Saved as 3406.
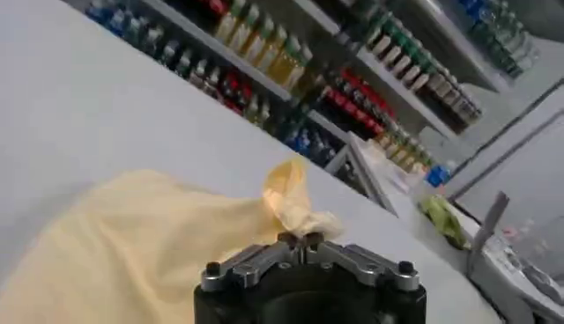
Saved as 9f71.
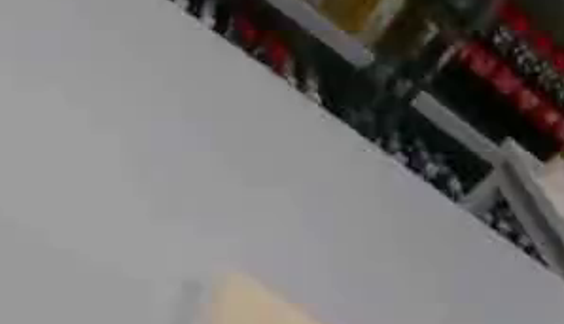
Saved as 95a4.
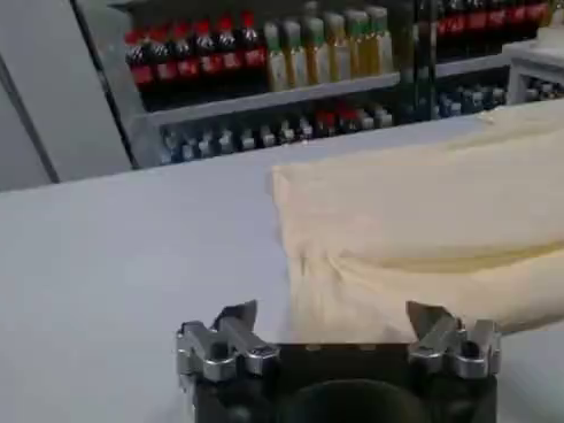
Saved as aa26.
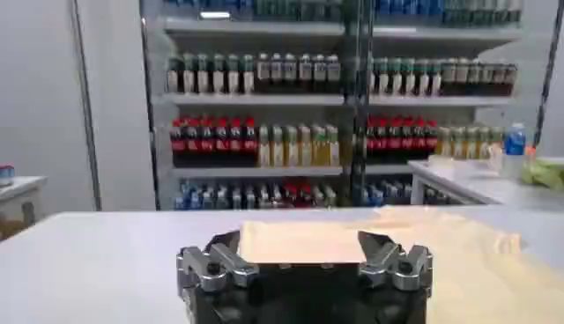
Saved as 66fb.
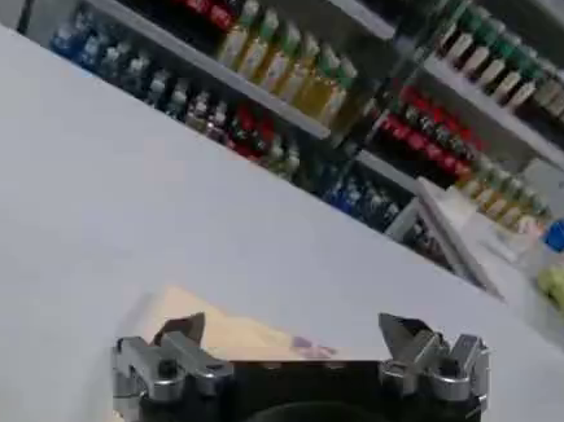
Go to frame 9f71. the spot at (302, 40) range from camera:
5 ft
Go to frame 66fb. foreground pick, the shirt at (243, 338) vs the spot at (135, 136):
the shirt at (243, 338)
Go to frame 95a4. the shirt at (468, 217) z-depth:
1 ft
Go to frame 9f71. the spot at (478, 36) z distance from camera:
5 ft
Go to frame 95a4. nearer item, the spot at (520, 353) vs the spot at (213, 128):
the spot at (520, 353)
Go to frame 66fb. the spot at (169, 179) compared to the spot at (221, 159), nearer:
the spot at (169, 179)
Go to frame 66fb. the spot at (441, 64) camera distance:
4 ft
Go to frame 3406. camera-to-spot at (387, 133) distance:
5 ft
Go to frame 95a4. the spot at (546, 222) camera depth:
1 ft
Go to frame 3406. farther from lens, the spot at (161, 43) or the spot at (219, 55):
the spot at (219, 55)
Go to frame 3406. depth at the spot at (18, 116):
1 ft
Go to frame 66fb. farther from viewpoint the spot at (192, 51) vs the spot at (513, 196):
the spot at (513, 196)
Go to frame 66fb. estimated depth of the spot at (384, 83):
4 ft
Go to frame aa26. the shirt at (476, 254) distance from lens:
2 ft
